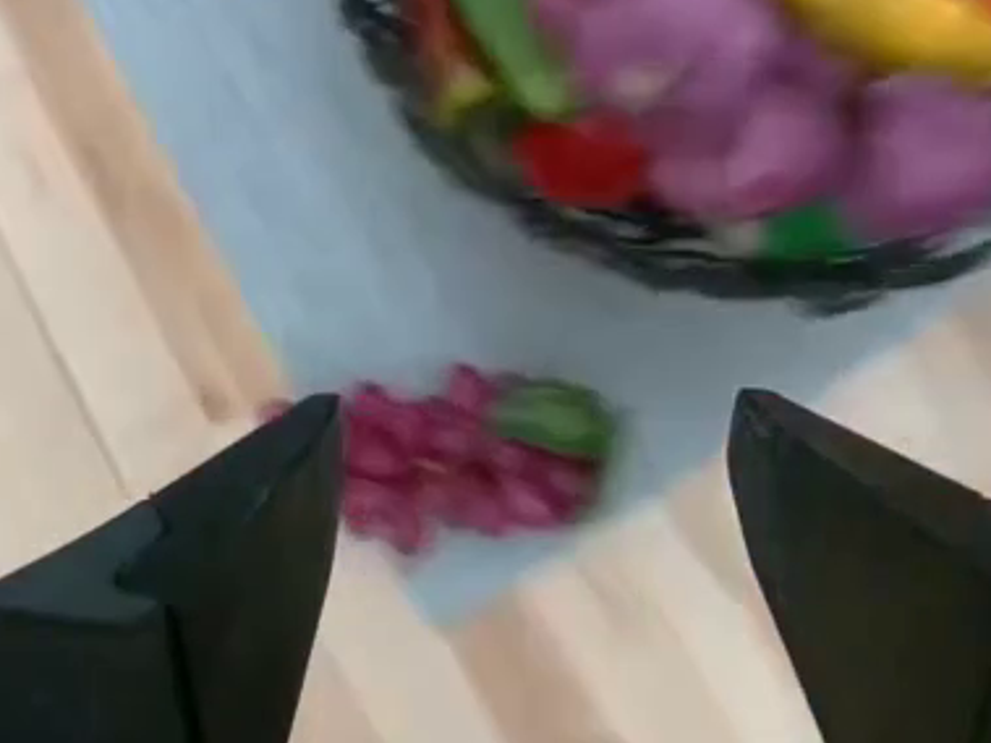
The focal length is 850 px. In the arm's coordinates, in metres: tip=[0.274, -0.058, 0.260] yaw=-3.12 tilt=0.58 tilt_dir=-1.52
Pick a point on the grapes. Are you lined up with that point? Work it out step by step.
Grapes: at (451, 451)
Going straight down, the gripper lands at: (489, 457)
Error right in the image ≈ -0.015 m
Error up in the image ≈ 0.003 m
Image right, in the arm's axes = (cos(yaw), sin(yaw)) = (cos(-3.12), sin(-3.12)) = (-1.000, -0.022)
Image up, in the arm's axes = (-sin(yaw), cos(yaw)) = (0.022, -1.000)
Move = error right × image right + error up × image up = -0.015 × (-1.000, -0.022) + 0.003 × (0.022, -1.000) = (0.015, -0.003) m
Target = tip + move = (0.274, -0.058) + (0.015, -0.003) = (0.289, -0.061) m
Distance to move = √(0.015² + (-0.003)²) = 0.015 m
Lined up (within 0.02 m)? 0.015 < 0.02, so yes
